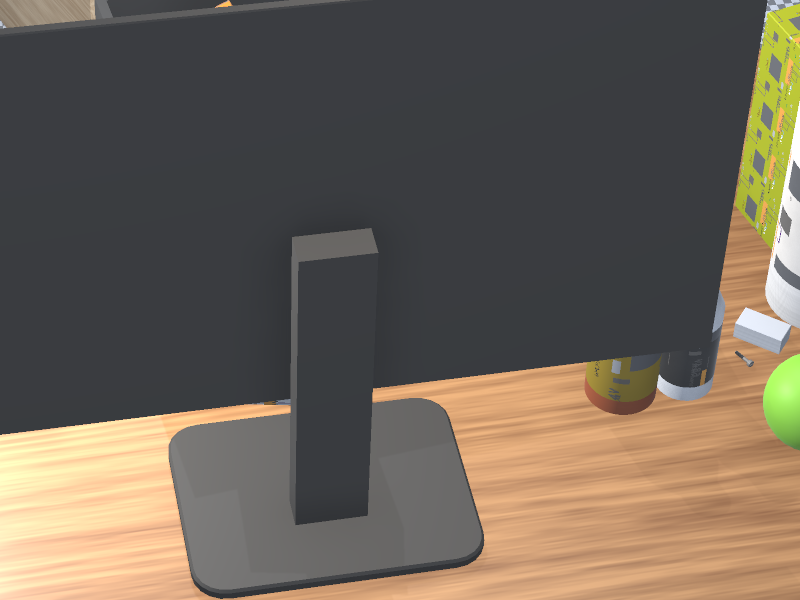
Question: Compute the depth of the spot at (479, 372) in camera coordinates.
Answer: 1.92 m.

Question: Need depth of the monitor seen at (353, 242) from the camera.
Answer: 1.79 m.

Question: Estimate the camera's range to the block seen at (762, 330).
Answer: 2.12 m.

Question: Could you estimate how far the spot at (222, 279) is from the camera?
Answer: 1.81 m.

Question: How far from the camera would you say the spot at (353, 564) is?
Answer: 1.93 m.

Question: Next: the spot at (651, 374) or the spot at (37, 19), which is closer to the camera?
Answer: The spot at (651, 374).

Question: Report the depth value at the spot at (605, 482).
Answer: 2.01 m.

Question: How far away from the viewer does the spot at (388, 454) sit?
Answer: 2.01 m.

